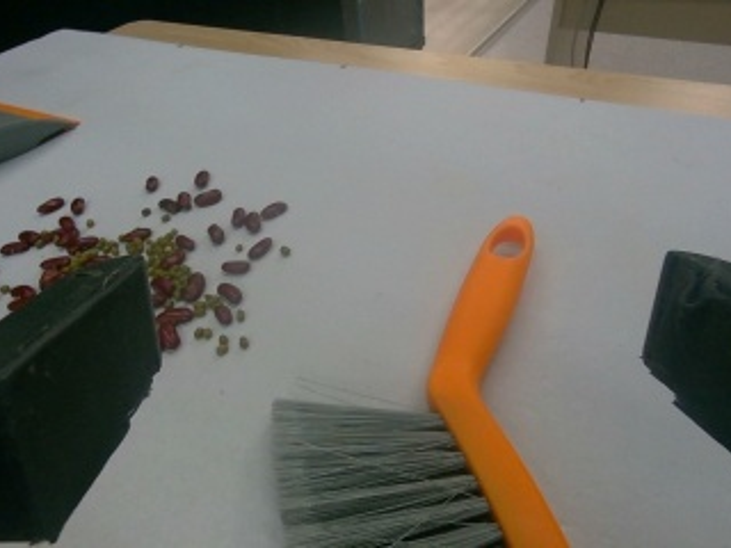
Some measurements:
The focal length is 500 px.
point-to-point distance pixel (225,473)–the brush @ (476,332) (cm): 11
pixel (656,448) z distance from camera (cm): 17
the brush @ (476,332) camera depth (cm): 20
